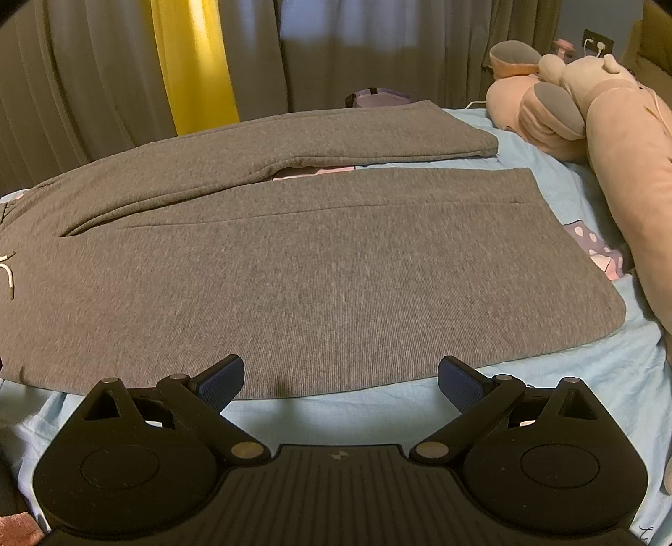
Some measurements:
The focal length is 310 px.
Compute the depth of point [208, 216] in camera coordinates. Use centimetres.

28.2 centimetres

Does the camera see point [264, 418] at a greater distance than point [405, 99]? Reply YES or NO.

NO

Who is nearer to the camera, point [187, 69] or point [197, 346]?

point [197, 346]

